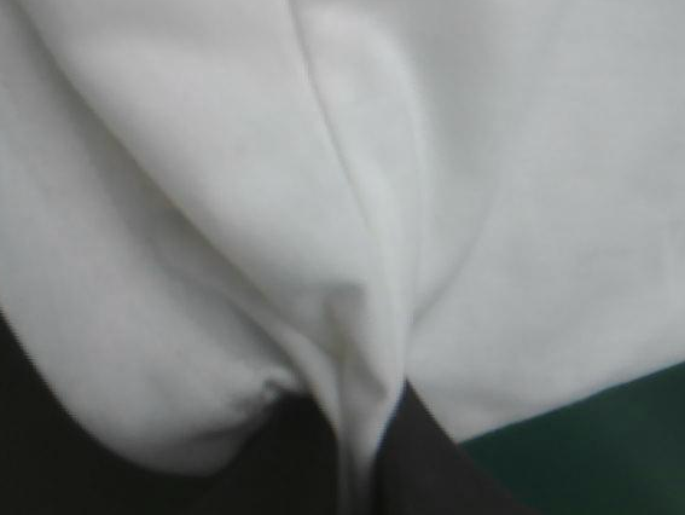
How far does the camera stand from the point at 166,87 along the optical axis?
3.51 inches

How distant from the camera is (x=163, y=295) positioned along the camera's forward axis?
100 mm

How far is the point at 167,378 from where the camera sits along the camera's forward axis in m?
0.100

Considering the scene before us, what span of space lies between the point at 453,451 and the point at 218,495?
31 mm

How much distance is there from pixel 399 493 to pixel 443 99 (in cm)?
7.1

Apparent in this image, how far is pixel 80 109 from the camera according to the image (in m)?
0.092

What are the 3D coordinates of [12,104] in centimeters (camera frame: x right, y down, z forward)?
(-4.9, -2.3, 9.0)

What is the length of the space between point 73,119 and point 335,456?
0.064 m

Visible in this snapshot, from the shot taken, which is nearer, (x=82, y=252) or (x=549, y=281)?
(x=82, y=252)

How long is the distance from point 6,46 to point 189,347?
5.3 centimetres

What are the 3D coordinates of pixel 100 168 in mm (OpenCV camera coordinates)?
(-38, -14, 95)

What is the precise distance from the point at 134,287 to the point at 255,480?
0.132 ft

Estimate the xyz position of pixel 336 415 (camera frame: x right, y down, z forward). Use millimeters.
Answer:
(-1, 24, 92)

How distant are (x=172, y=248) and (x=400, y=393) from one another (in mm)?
44

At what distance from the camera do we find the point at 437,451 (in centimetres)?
8.1

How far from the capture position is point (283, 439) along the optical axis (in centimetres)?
8.5

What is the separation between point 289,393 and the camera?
3.90 inches

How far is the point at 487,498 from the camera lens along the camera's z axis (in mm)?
70

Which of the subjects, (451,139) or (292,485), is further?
(451,139)

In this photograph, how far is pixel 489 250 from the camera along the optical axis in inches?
5.05

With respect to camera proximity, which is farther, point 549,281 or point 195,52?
point 549,281
